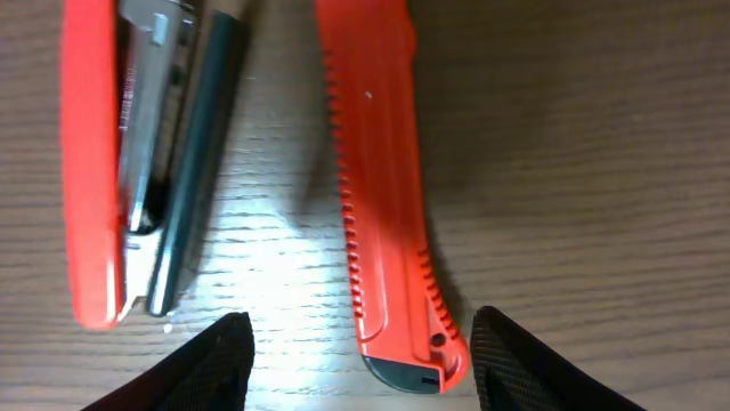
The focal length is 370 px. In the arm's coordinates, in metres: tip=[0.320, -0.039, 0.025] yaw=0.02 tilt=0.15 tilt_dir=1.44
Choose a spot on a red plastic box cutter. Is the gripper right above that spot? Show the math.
Red plastic box cutter: pixel (382, 195)
Where the gripper would land: (359, 296)
Offset right in the picture ≈ 0.007 m
Offset up in the picture ≈ 0.033 m
Picture right, in the arm's axes = (cos(yaw), sin(yaw)) = (cos(0.02), sin(0.02)) = (1.000, 0.020)
Picture up, in the arm's axes = (-sin(yaw), cos(yaw)) = (-0.020, 1.000)
Move = offset right × picture right + offset up × picture up = 0.007 × (1.000, 0.020) + 0.033 × (-0.020, 1.000) = (0.006, 0.033) m
New position = tip + move = (0.320, -0.039) + (0.006, 0.033) = (0.326, -0.006) m
Distance to move = √(0.006² + 0.033²) = 0.034 m
Lined up (within 0.02 m)? 0.034 ≥ 0.02, so no
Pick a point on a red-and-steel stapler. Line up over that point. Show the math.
Red-and-steel stapler: pixel (136, 160)
Where the gripper would land: (359, 296)
Offset right in the picture ≈ -0.062 m
Offset up in the picture ≈ 0.043 m
Picture right, in the arm's axes = (cos(yaw), sin(yaw)) = (cos(0.02), sin(0.02)) = (1.000, 0.020)
Picture up, in the arm's axes = (-sin(yaw), cos(yaw)) = (-0.020, 1.000)
Move = offset right × picture right + offset up × picture up = -0.062 × (1.000, 0.020) + 0.043 × (-0.020, 1.000) = (-0.063, 0.042) m
New position = tip + move = (0.320, -0.039) + (-0.063, 0.042) = (0.257, 0.003) m
Distance to move = √((-0.063)² + 0.042²) = 0.076 m
Lined up before the move (within 0.02 m)? 0.076 ≥ 0.02, so no
